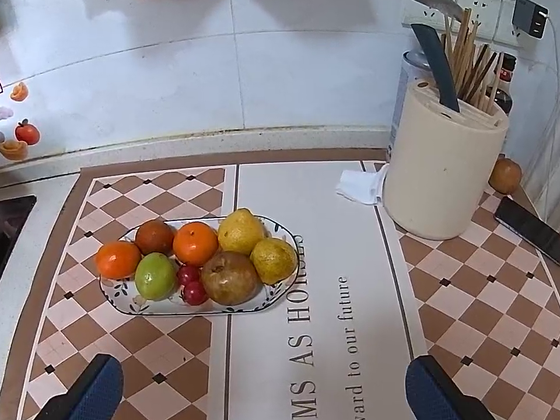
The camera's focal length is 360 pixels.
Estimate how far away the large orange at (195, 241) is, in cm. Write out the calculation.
True size ~ 6.0 cm
Endpoints: (178, 259), (210, 227)
Apparent size = sqrt((210 - 178)**2 + (259 - 227)**2) = 45 px
Depth = focal length * true size / apparent size = 360 * 6.0 / 45 = 48.0 cm
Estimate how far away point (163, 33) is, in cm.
46.5
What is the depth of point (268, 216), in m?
0.552
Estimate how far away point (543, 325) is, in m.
0.402
